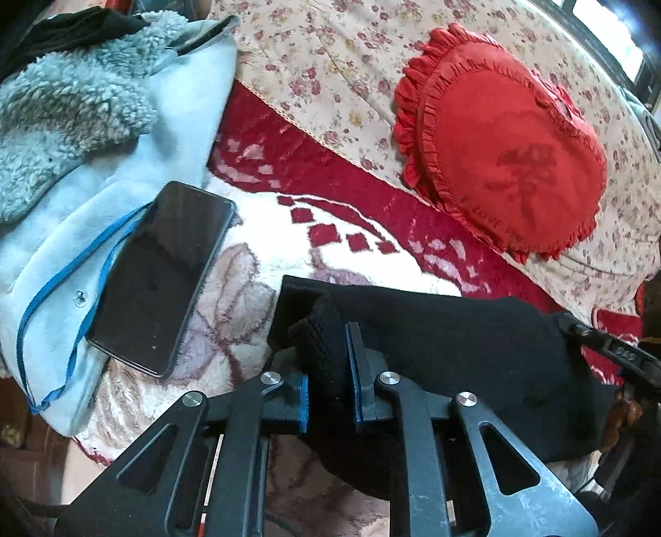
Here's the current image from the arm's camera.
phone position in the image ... (159, 279)
